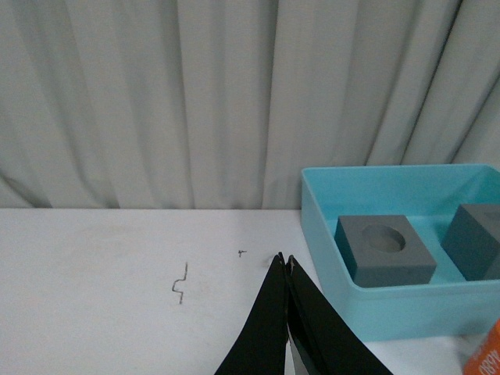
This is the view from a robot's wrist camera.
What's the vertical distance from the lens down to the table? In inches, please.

13.2

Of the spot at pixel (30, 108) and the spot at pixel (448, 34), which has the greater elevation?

spot at pixel (448, 34)

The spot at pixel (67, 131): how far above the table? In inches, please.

6.2

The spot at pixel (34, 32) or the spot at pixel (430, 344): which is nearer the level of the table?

spot at pixel (430, 344)

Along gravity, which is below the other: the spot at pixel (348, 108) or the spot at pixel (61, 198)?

spot at pixel (61, 198)

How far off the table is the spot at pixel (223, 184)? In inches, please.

2.3

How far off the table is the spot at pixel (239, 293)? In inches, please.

0.0

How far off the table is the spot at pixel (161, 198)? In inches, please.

1.1

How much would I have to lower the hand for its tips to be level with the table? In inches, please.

10.3

